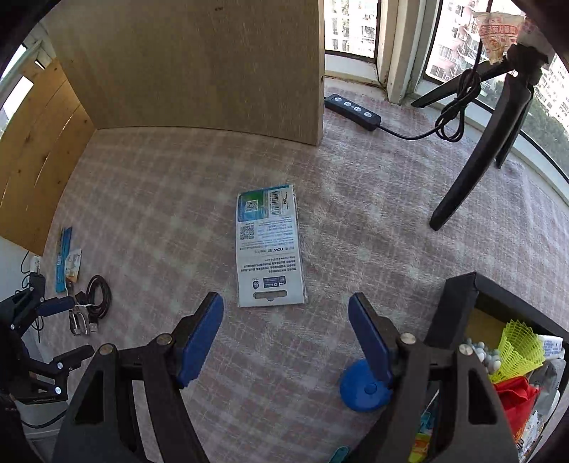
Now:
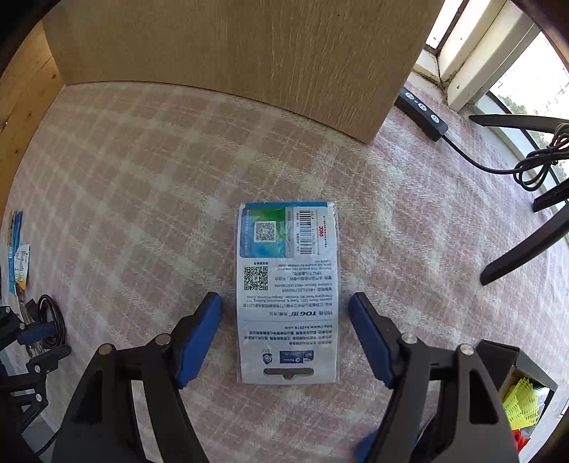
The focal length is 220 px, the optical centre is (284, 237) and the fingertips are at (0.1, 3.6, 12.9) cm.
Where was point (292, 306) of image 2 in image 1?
[268, 245]
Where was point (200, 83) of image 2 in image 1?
[207, 125]
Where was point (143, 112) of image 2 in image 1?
[171, 147]
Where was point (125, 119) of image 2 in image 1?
[159, 153]
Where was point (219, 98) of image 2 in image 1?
[221, 133]
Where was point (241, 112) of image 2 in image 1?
[235, 141]
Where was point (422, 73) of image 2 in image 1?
[365, 81]
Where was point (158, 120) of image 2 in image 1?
[183, 151]
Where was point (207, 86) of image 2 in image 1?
[212, 126]
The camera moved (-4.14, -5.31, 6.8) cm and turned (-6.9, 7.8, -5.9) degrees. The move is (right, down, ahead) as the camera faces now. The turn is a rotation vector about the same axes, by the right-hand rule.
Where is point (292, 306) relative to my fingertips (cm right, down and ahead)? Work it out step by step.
Match in image 1: (268, 245)
Lens distortion: small
Corrected for the turn = (268, 245) rotated by (6.9, -7.8, 5.9) degrees = (238, 215)
Shift in y = 215 − 306 = -91 px
Pixels from centre = 215 − 237 = -22 px
Depth = (focal length × move down − pixels from centre × move ahead) / shift = (220 × (-5.31) − (-22) × 6.8) / (-91) = (-1168.2 − (-149.6)) / (-91) = -1018.6 / (-91) = 11.2 cm
Right of the camera = (x − centre x) × depth / focal length = (292 − 284) × 11.2 / 220 = 0.4 cm
Down from the camera = (y − centre y) × depth / focal length = (306 − 237) × 11.2 / 220 = 3.5 cm
From the fingertips = (right, down, depth) − fingertips = (0.4, 3.5, 11.2) − (0.1, 3.6, 12.9) = (0.3, -0.1, -1.7) cm
If I closed now, would that point be between the fingertips? yes
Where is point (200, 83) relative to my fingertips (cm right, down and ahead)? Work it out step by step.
Match in image 1: (207, 125)
Lens distortion: too large to triangulate
Depth ≈ 13.6 cm
Right of the camera ≈ -6.8 cm
Down from the camera ≈ -12.4 cm
From the fingertips = (right, down, depth) − fingertips = (-6.8, -12.4, 13.6) − (0.1, 3.6, 12.9) = (-6.9, -16.0, 0.7) cm
If I closed now, would that point be between the fingertips? no
